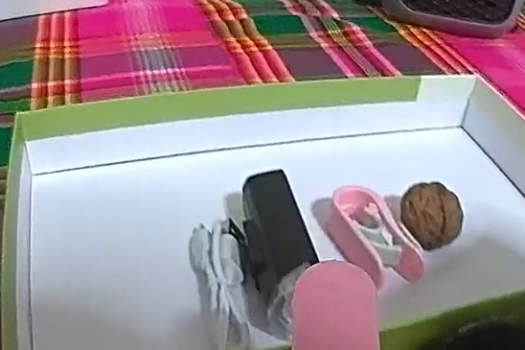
Operator: Compared with the left side of the image, does the right side show more or less of the walnut?
Robot: More
Operator: Which way should I slide the picture under the crop box to centre the walnut, right or left?
Robot: Left
